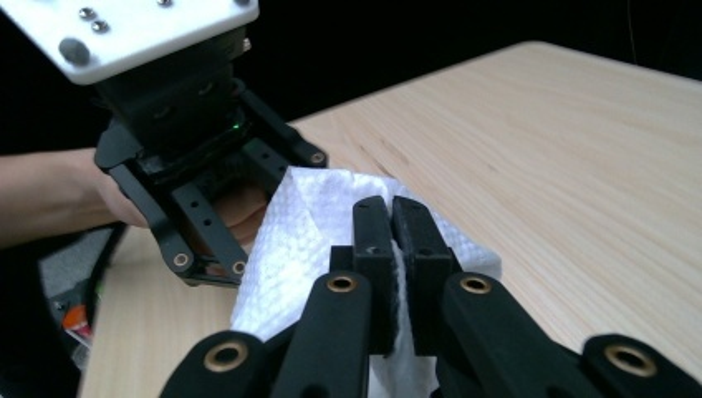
Compute the depth of the surface at column 222, row 42 in camera coordinates.
Options: 5.1in | 10.7in
5.1in
Compute the depth of the surface at column 144, row 156 in camera coordinates.
Options: 5.8in | 12.2in | 4.0in | 8.4in
5.8in
Compute the depth of the surface at column 282, row 135 in camera coordinates.
Options: 9.3in | 13.1in | 6.6in
6.6in
